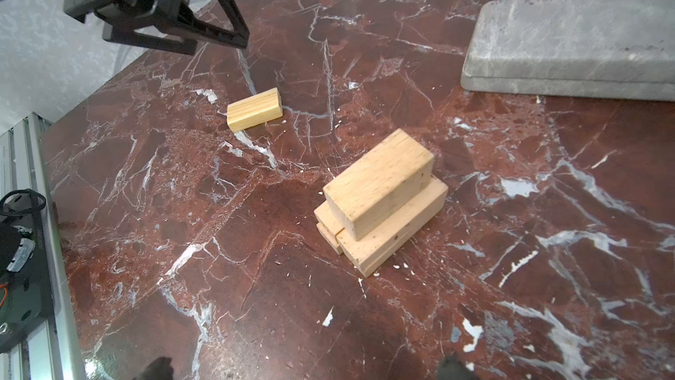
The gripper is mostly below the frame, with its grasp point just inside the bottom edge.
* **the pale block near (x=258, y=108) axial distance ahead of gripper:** 24.2 centimeters
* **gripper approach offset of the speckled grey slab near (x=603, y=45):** 14.4 centimeters
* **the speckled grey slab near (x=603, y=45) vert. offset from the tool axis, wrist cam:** 10.3 centimeters up
